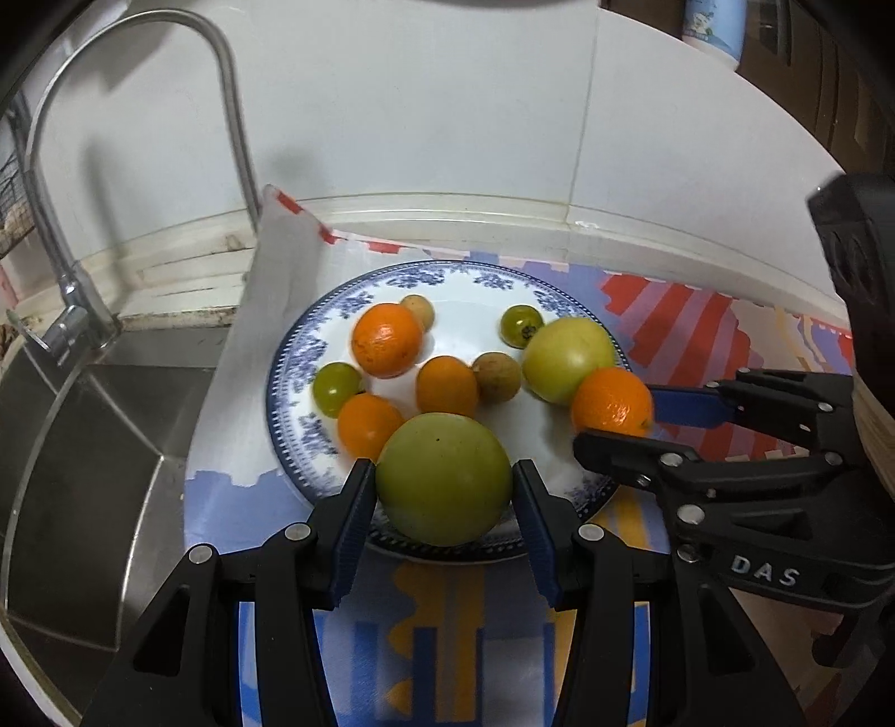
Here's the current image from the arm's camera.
### If the camera's near clipping plane were pushed steadily outward, which of the tan oval fruit at (x=498, y=374) or the large green fruit at (x=442, y=470) would get clipped first?
A. the tan oval fruit B. the large green fruit
B.

### Cutting a taut straight cable from the camera to each object, which object, the tan oval fruit at (x=498, y=374) or the large green fruit at (x=442, y=470), gets the shorter cable?
A. the large green fruit B. the tan oval fruit
A.

